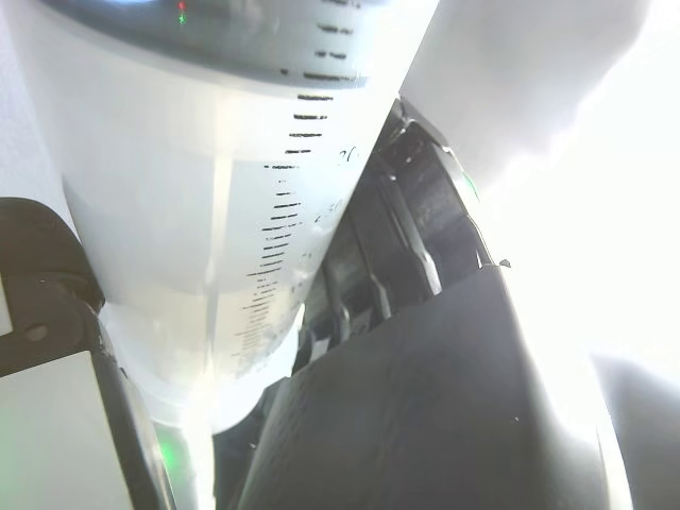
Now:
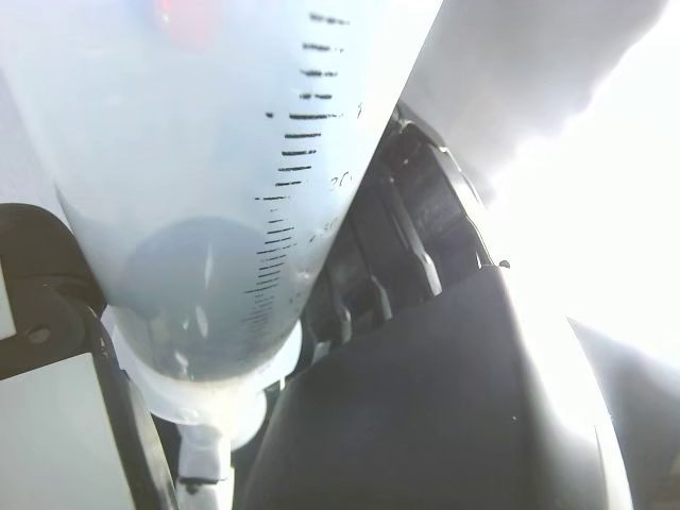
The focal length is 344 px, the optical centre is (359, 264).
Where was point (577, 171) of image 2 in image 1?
[568, 184]
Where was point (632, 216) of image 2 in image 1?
[624, 227]
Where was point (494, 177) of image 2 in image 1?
[488, 191]
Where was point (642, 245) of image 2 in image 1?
[635, 256]
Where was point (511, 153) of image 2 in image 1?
[504, 167]
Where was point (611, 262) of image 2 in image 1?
[605, 274]
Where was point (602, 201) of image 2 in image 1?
[595, 212]
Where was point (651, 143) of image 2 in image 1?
[640, 155]
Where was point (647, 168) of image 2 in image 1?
[637, 179]
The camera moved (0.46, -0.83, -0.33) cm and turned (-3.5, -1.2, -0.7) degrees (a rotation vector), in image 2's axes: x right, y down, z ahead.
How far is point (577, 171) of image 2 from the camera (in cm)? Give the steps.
Match in image 1: (568, 184)
Lens distortion: small
Without the rotation = (568, 184) rotated by (3.5, 1.2, 0.7) degrees = (583, 163)
Parallax in y = 163 − 171 = -8 px, too small to triangulate
Estimated depth ≈ 37.9 cm
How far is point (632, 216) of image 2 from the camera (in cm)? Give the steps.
Match in image 1: (624, 227)
Lens distortion: small
Without the rotation = (624, 227) rotated by (3.5, 1.2, 0.7) degrees = (639, 208)
Parallax in y = 208 − 216 = -8 px, too small to triangulate
Estimated depth ≈ 39.8 cm
